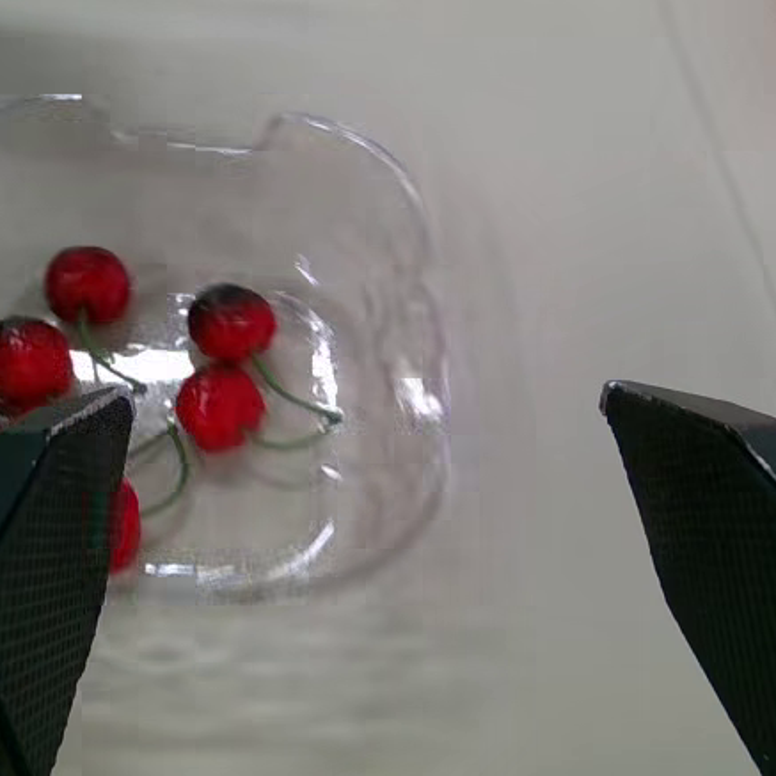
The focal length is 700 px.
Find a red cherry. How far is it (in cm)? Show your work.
Pixel: (221, 407)
Endpoints: (194, 373), (244, 439)
Apparent span = √((244 − 194)² + (439 − 373)²) = 83 px
Actual span ≈ 2.9 cm
Depth = focal length × actual span / apparent span = 700 × 2.9 / 83 = 24.5 cm
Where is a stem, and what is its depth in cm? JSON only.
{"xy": [327, 412], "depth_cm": 26.0}
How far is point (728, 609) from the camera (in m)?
0.073
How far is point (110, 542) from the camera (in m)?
0.090
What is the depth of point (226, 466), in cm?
24.5
